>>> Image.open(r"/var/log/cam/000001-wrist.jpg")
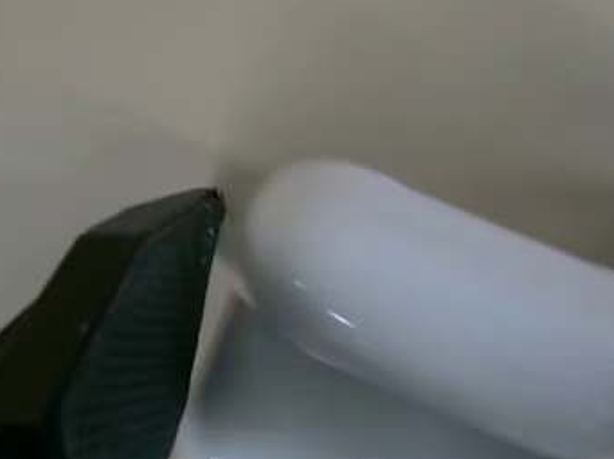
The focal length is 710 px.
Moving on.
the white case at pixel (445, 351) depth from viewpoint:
8 cm
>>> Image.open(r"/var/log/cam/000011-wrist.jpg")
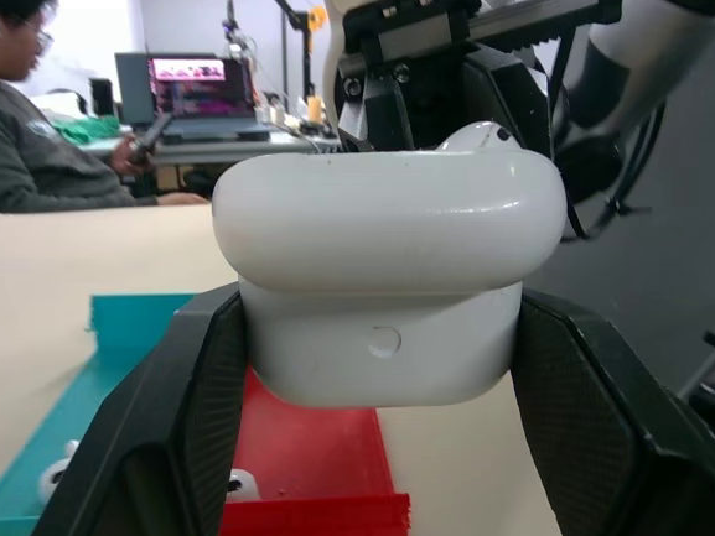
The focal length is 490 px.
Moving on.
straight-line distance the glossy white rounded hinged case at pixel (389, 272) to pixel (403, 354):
2 cm
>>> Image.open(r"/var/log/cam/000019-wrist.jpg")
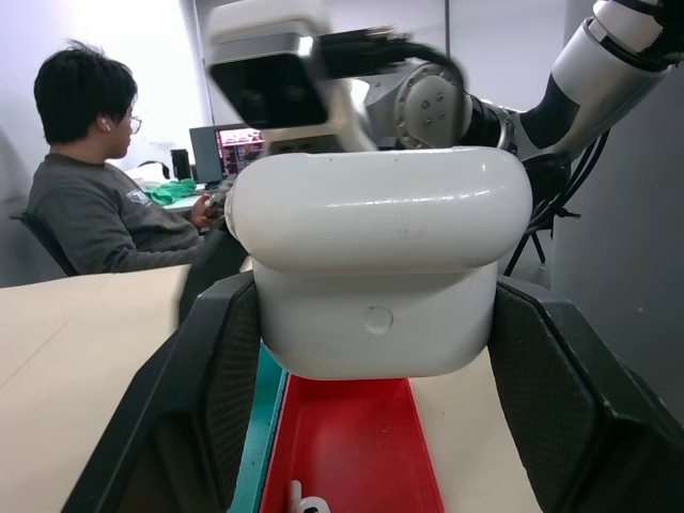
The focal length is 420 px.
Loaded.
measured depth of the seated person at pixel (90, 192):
91 cm
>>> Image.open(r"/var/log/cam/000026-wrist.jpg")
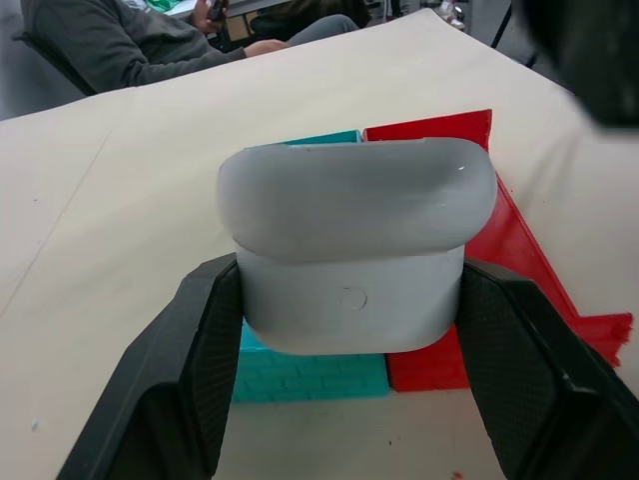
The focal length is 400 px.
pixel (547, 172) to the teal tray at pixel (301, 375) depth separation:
11 cm
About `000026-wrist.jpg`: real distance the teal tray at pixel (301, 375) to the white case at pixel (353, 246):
8 cm
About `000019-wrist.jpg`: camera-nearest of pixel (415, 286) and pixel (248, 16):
pixel (415, 286)
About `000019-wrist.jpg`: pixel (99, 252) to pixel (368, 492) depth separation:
64 cm
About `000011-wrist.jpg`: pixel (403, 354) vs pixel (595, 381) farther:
pixel (403, 354)
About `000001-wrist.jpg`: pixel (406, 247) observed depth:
8 cm
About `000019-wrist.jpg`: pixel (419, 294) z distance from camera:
9 cm
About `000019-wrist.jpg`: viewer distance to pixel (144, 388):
6 cm
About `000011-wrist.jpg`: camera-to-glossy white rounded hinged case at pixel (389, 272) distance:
7 cm
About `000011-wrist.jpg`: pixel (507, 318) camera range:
9 cm
